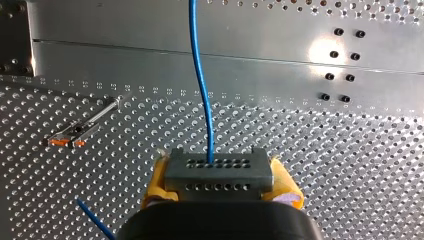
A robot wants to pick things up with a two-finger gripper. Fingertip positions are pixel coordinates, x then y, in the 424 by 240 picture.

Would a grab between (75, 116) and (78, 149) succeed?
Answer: Yes

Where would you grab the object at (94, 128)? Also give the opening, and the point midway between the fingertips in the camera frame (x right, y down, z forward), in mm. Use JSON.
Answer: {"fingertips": [[74, 115], [74, 149]], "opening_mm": 38, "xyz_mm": [-144, 5, 314]}

